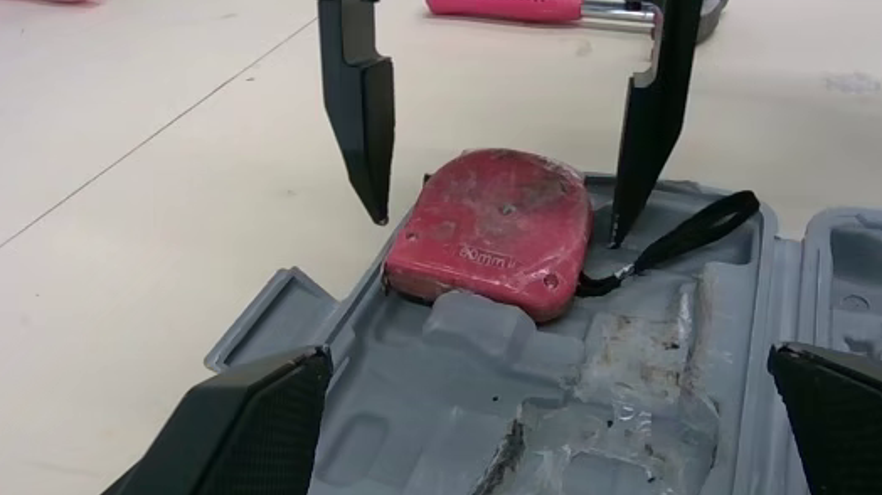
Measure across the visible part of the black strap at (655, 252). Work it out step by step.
Physical size ≈ 6.5 cm
Edge pixels: (578, 295), (757, 197)
Size in the image = √((757 − 578)² + (295 − 197)²) = 204 px
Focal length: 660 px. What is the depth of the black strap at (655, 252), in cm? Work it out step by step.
Distance from the camera = focal length × physical size / size in the image = 660 × 6.5 / 204 = 21.0 cm
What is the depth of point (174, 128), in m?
0.35
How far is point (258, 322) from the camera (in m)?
0.19
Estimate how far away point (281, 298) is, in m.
0.20
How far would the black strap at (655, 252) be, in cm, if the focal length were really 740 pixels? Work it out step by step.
Distance from the camera = focal length × physical size / size in the image = 740 × 6.5 / 204 = 23.6 cm
